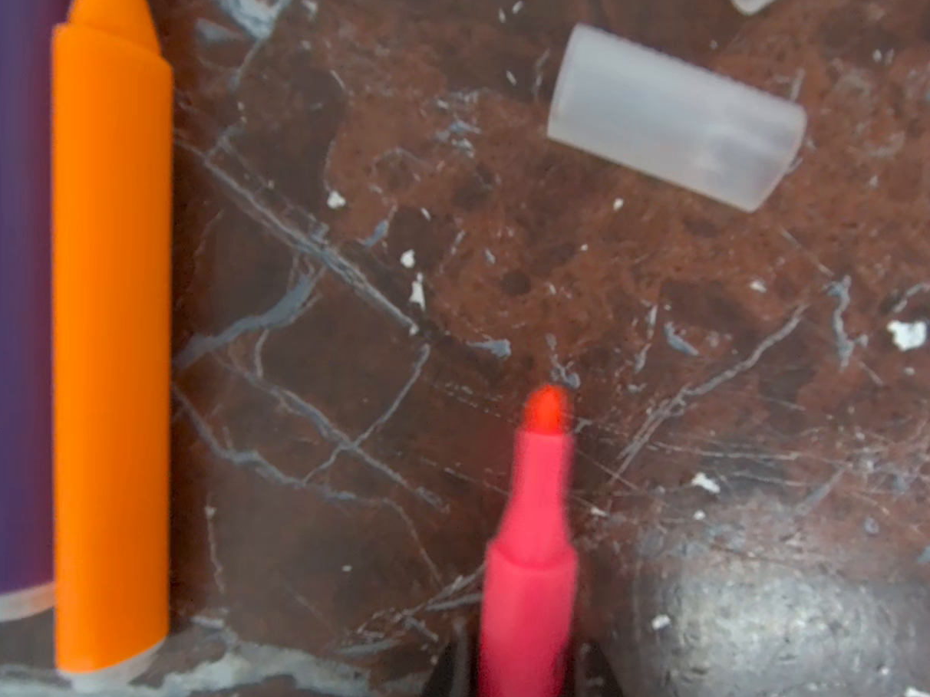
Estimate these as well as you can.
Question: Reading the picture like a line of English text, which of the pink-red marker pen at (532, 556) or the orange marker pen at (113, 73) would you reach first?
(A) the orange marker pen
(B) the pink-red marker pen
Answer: A

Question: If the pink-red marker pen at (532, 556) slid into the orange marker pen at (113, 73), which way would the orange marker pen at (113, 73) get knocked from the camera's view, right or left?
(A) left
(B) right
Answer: A

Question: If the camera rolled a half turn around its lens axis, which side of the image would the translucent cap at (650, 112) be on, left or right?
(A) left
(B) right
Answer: A

